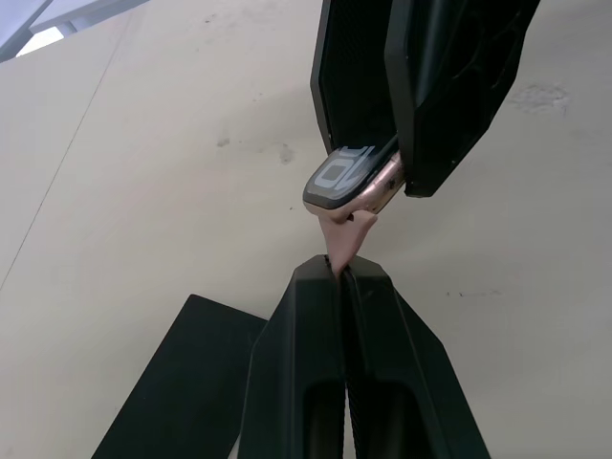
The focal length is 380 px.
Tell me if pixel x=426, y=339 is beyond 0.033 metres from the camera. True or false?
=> True.
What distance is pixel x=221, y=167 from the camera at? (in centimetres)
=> It's roughly 24.8 centimetres from the lens.
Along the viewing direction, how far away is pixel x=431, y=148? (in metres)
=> Close to 0.076 metres.
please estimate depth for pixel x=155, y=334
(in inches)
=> 7.3 inches or so.
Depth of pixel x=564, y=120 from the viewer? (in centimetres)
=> 18.7 centimetres or so.
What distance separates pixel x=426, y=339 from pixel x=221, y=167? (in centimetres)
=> Estimated: 20.6 centimetres.
